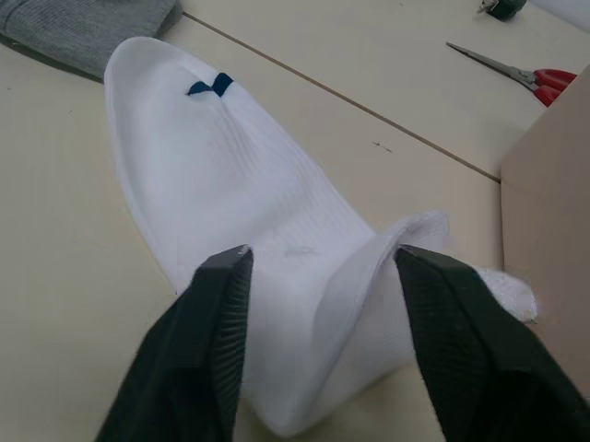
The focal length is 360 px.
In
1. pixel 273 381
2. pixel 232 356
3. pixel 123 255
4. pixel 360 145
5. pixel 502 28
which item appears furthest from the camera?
pixel 502 28

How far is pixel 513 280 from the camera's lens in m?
0.144

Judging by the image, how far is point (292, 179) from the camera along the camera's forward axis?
144 millimetres

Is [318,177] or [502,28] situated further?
[502,28]

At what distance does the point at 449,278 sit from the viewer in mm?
73

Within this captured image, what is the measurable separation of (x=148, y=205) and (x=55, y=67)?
9.1 centimetres

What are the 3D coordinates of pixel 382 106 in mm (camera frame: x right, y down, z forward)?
(53, -68, 216)

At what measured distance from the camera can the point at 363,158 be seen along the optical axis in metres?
0.185

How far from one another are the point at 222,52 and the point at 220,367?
183mm

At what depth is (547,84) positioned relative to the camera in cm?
28.8

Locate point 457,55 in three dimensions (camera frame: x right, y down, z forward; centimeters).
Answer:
(13.3, -13.3, 29.1)

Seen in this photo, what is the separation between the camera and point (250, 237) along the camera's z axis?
125 mm

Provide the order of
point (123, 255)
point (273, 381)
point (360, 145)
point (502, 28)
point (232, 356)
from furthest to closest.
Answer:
point (502, 28), point (360, 145), point (123, 255), point (273, 381), point (232, 356)

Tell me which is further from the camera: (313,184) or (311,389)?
(313,184)

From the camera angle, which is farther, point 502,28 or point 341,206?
point 502,28

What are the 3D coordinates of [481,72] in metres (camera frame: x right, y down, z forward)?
(0.151, -0.119, 0.288)

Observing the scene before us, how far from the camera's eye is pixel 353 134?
0.193 metres

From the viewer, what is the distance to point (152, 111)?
141 mm

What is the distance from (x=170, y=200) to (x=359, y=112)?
0.415 feet

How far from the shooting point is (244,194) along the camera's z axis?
0.134 m

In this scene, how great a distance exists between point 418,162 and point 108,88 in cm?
15.3

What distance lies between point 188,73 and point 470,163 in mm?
163

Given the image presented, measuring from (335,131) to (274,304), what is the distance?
113 mm
